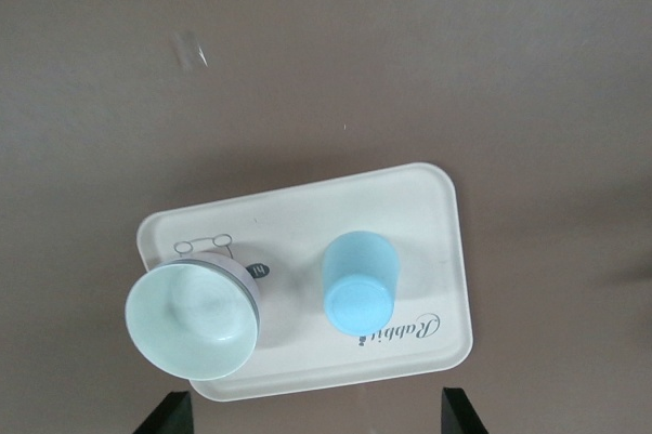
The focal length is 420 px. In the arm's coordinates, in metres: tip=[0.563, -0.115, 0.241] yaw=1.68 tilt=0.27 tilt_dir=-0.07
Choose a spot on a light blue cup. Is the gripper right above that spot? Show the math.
Light blue cup: pixel (360, 261)
Going straight down, the gripper lands at: (346, 213)
Offset right in the image ≈ 0.013 m
Offset up in the image ≈ -0.025 m
Image right, in the arm's axes = (cos(yaw), sin(yaw)) = (cos(1.68), sin(1.68)) = (-0.109, 0.994)
Image up, in the arm's axes = (-sin(yaw), cos(yaw)) = (-0.994, -0.109)
Move = offset right × image right + offset up × image up = 0.013 × (-0.109, 0.994) + (-0.025) × (-0.994, -0.109) = (0.023, 0.016) m
Goal = tip + move = (0.563, -0.115) + (0.023, 0.016) = (0.586, -0.099) m
Length of the move = √(0.023² + 0.016²) = 0.028 m
Lined up (within 0.02 m)? 0.028 ≥ 0.02, so no
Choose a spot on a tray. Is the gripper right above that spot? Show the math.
Tray: pixel (278, 233)
Going straight down, the gripper lands at: (346, 213)
Offset right in the image ≈ -0.065 m
Offset up in the image ≈ -0.019 m
Image right, in the arm's axes = (cos(yaw), sin(yaw)) = (cos(1.68), sin(1.68)) = (-0.109, 0.994)
Image up, in the arm's axes = (-sin(yaw), cos(yaw)) = (-0.994, -0.109)
Move = offset right × image right + offset up × image up = -0.065 × (-0.109, 0.994) + (-0.019) × (-0.994, -0.109) = (0.026, -0.063) m
Goal = tip + move = (0.563, -0.115) + (0.026, -0.063) = (0.589, -0.178) m
Length of the move = √(0.026² + (-0.063)²) = 0.068 m
Lined up (within 0.02 m)? 0.068 ≥ 0.02, so no
